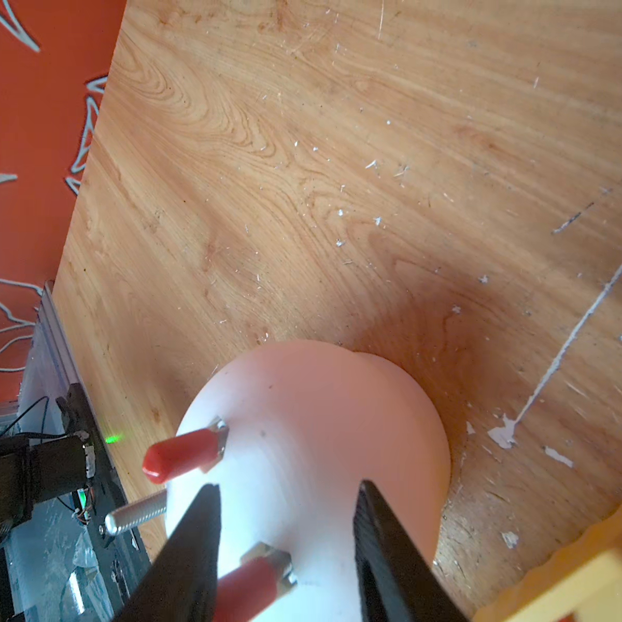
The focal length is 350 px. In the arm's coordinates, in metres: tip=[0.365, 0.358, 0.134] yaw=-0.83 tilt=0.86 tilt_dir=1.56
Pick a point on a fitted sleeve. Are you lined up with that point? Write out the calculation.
Fitted sleeve: pixel (249, 587)
Going straight down, the gripper lands at: (335, 477)
Error right in the picture: about -0.008 m
Error up in the picture: about -0.021 m
Picture right, in the arm's axes = (cos(yaw), sin(yaw)) = (cos(-0.83), sin(-0.83)) = (0.675, -0.738)
Picture up, in the arm's axes = (-sin(yaw), cos(yaw)) = (0.738, 0.675)
Move = error right * picture right + error up * picture up = -0.008 * (0.675, -0.738) + (-0.021) * (0.738, 0.675) = (-0.021, -0.008) m
Goal = tip + move = (0.365, 0.358) + (-0.021, -0.008) = (0.344, 0.350) m
Distance to move = sqrt((-0.021)^2 + (-0.008)^2) = 0.022 m
Lined up (within 0.02 m)? 0.022 >= 0.02, so no
